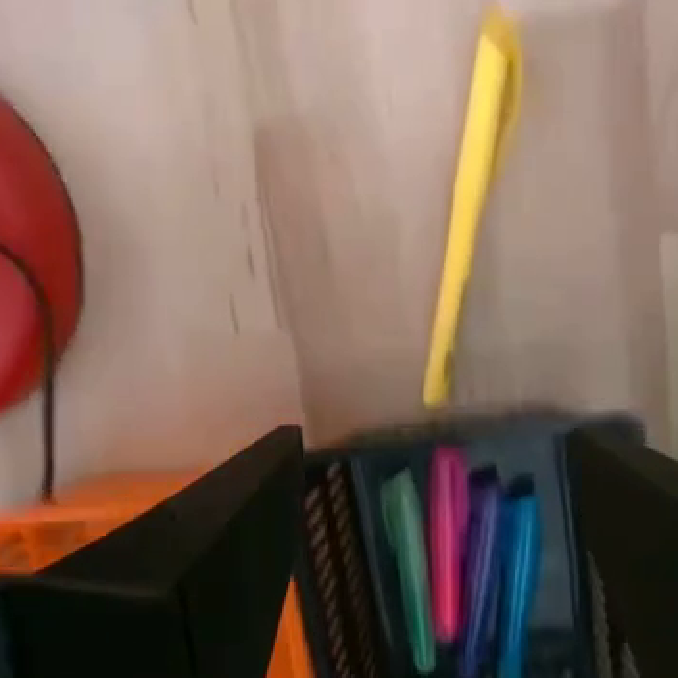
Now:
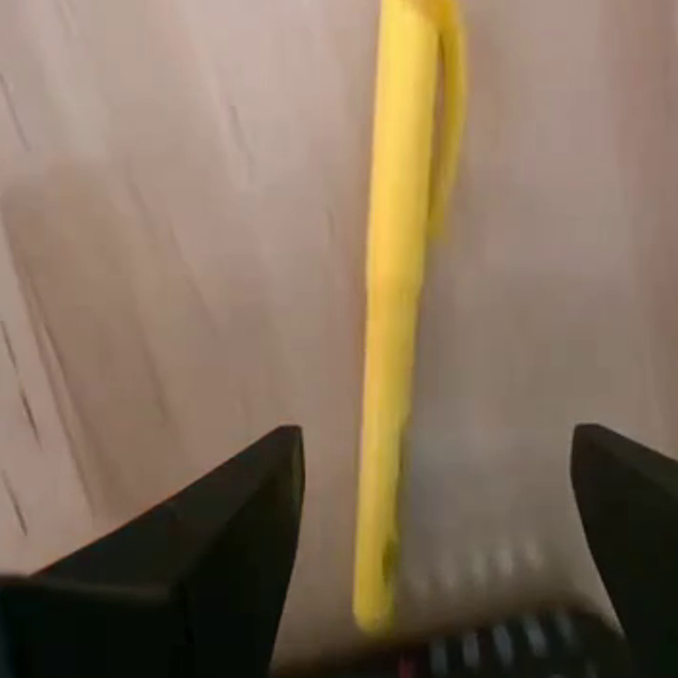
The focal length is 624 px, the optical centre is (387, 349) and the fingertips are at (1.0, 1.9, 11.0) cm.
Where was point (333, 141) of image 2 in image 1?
[443, 119]
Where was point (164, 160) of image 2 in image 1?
[346, 122]
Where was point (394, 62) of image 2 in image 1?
[483, 78]
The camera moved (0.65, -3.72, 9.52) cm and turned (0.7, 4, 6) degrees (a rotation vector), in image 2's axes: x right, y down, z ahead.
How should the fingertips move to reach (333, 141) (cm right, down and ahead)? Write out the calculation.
In image 1: (443, 119)
Lens distortion: small
Corrected for the turn = (443, 119) rotated by (-0.7, -4, -6) degrees = (375, 126)
Shift in x = 375 - 333 = 42 px
Pixels from centre = 375 - 387 = -12 px
Depth = (focal length * move right - pixels from centre * move ahead) / shift = (624 * 0.65 - (-12) * 9.52) / 42 = (405.6 - (-114.24)) / 42 = 519.84 / 42 = 12.4 cm
Right of the camera = (x - centre x) * depth / focal length = (333 - 387) * 12.4 / 624 = -1.1 cm
Down from the camera = (y - centre y) * depth / focal length = (141 - 349) * 12.4 / 624 = -4.1 cm
Offset = (right, down, depth) - fingertips = (-1.1, -4.1, 12.4) - (1.0, 1.9, 11.0) = (-2.1, -6.0, 1.4) cm
Would closing now pinch that exact spot? no
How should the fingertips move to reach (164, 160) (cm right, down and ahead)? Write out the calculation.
In image 1: (346, 122)
Lens distortion: small
Corrected for the turn = (346, 122) rotated by (-0.7, -4, -6) degrees = (279, 137)
Shift in x = 279 - 164 = 115 px
Pixels from centre = 279 - 387 = -108 px
Depth = (focal length * move right - pixels from centre * move ahead) / shift = (624 * 0.65 - (-108) * 9.52) / 115 = (405.6 - (-1028.16)) / 115 = 1433.76 / 115 = 12.5 cm
Right of the camera = (x - centre x) * depth / focal length = (164 - 387) * 12.5 / 624 = -4.5 cm
Down from the camera = (y - centre y) * depth / focal length = (160 - 349) * 12.5 / 624 = -3.8 cm
Offset = (right, down, depth) - fingertips = (-4.5, -3.8, 12.5) - (1.0, 1.9, 11.0) = (-5.5, -5.7, 1.5) cm
Would closing now pinch that exact spot? no
